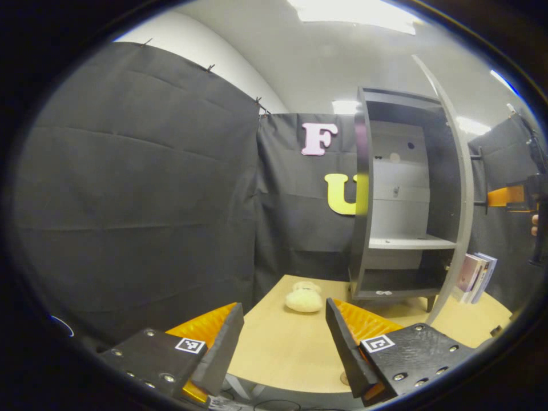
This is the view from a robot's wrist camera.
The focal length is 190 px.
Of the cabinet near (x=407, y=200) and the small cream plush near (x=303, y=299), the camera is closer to the small cream plush.
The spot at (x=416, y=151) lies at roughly 391 mm from the camera.
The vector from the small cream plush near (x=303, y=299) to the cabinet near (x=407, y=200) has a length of 397 mm.
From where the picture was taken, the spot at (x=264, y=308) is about 362 mm away.
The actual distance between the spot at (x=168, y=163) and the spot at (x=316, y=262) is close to 667 mm.
